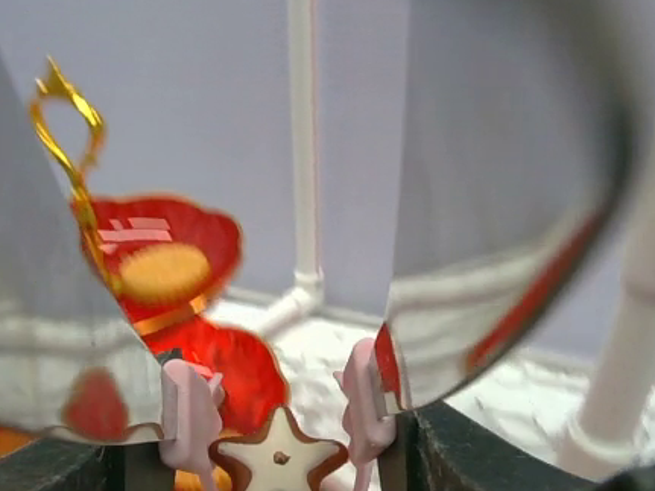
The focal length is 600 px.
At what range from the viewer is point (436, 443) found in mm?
88

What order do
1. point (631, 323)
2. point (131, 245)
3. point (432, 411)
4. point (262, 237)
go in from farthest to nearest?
point (262, 237), point (131, 245), point (631, 323), point (432, 411)

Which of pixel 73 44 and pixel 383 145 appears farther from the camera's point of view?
pixel 73 44

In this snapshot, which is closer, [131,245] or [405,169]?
[131,245]

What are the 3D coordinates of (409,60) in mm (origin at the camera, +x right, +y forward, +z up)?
(75, 562, 170)

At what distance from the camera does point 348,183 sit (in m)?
0.639

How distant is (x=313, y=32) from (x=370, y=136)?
0.112m

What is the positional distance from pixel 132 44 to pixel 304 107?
0.223 meters

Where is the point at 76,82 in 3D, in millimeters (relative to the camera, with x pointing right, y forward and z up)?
(-301, 716, 195)

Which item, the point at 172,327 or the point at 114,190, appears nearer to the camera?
the point at 172,327

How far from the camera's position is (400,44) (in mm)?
560

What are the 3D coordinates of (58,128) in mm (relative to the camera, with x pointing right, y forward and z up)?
(-342, 753, 148)

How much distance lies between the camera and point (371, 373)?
0.123 metres

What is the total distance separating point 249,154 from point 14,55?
333 millimetres

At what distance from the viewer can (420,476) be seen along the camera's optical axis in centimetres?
9.7

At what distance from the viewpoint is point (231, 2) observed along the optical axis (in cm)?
60.2

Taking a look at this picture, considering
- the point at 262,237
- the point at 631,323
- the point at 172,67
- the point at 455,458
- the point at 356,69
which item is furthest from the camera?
the point at 262,237

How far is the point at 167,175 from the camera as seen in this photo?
0.723 meters

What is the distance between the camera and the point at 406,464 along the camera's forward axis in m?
0.102

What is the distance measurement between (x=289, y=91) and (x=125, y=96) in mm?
214

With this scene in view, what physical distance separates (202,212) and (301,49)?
0.890 ft

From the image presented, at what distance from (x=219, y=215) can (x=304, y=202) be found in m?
0.292

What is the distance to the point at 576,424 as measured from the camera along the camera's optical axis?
289 mm
